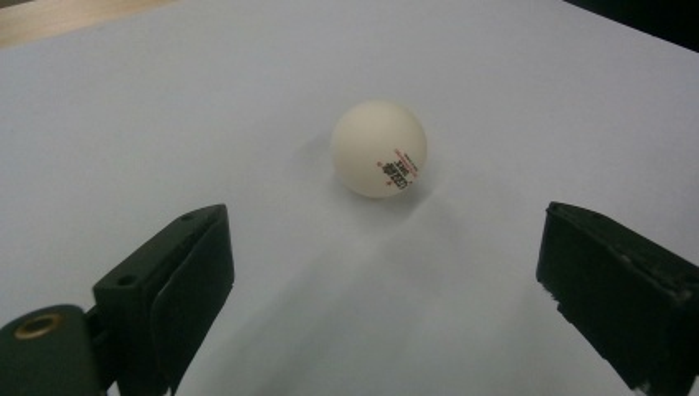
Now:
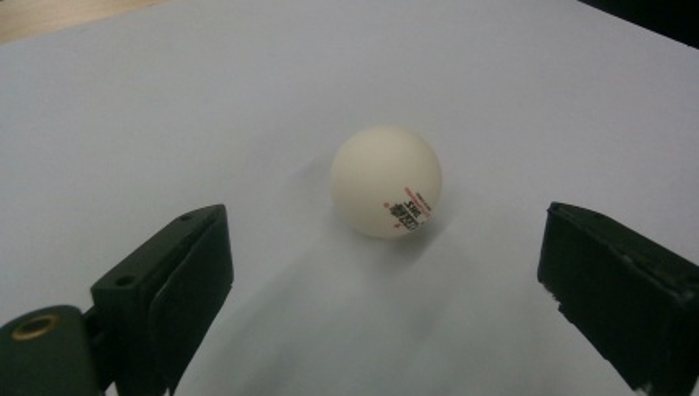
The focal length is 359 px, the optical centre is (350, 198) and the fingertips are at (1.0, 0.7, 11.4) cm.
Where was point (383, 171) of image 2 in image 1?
[376, 136]
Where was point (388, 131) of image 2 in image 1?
[380, 104]
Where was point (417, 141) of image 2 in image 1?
[405, 112]
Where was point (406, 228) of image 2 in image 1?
[396, 186]
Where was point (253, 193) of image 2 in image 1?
[259, 169]
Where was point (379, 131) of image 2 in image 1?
[372, 104]
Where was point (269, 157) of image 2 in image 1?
[273, 137]
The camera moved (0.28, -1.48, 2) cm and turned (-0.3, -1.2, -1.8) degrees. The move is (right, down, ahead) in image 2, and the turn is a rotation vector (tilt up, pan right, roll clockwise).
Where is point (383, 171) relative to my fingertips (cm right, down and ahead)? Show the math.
Match in image 1: (376, 136)
Lens distortion: small
With the camera's turn undone = (376, 136) rotated by (0.3, 1.2, 1.8) degrees = (386, 135)
Disparity in y = 135 - 171 = -36 px
Pixels from centre = 135 - 198 = -63 px
Depth = (focal length * move down - pixels from centre * move ahead) / disparity = (359 * (-1.48) - (-63) * 2) / (-36) = (-531.32 - (-126)) / (-36) = -405.32 / (-36) = 11.3 cm
Right of the camera = (x - centre x) * depth / focal length = (383 - 350) * 11.3 / 359 = 1.0 cm
Down from the camera = (y - centre y) * depth / focal length = (171 - 198) * 11.3 / 359 = -0.8 cm
Offset = (right, down, depth) - fingertips = (1.0, -0.8, 11.3) - (1.0, 0.7, 11.4) = (0.0, -1.5, -0.1) cm
Would the fingertips close on that exact spot? maybe
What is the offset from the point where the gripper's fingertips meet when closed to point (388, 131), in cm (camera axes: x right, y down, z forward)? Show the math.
Match in image 1: (380, 104)
Lens distortion: small
With the camera's turn undone = (380, 104) rotated by (0.3, 1.2, 1.8) degrees = (391, 103)
Disparity in y = 103 - 131 = -28 px
Pixels from centre = 103 - 198 = -95 px
Depth = (focal length * move down - pixels from centre * move ahead) / disparity = (359 * (-1.48) - (-95) * 2) / (-28) = (-531.32 - (-190)) / (-28) = -341.32 / (-28) = 12.2 cm
Right of the camera = (x - centre x) * depth / focal length = (388 - 350) * 12.2 / 359 = 1.3 cm
Down from the camera = (y - centre y) * depth / focal length = (131 - 198) * 12.2 / 359 = -2.3 cm
Offset = (right, down, depth) - fingertips = (1.3, -2.3, 12.2) - (1.0, 0.7, 11.4) = (0.3, -3.0, 0.8) cm
Would the fingertips close on that exact spot? no
